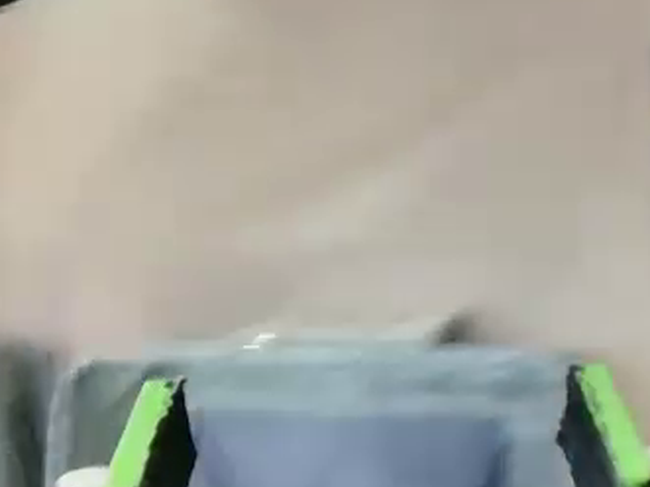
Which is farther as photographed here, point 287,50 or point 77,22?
point 77,22

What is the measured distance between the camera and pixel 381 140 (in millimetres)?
441

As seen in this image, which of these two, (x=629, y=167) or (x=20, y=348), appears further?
(x=20, y=348)

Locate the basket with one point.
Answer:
(325, 376)

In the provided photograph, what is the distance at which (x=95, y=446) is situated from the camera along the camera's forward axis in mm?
412

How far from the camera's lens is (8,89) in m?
0.593

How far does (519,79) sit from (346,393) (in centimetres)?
21.6

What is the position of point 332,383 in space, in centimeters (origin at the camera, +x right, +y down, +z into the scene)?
(0.4, 8.2, 40.7)

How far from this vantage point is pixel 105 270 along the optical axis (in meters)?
0.502

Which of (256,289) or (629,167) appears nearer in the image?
(629,167)

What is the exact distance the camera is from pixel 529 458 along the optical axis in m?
0.359

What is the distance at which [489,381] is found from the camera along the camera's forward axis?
36.8 centimetres

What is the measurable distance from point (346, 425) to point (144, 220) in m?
0.210

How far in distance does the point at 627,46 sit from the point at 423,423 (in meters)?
0.255

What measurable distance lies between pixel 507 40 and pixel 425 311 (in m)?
0.177

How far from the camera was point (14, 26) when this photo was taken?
0.613 m

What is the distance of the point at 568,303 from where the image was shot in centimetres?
37.6

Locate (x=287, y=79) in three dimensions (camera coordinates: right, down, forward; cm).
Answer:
(-2.6, -11.3, 47.7)
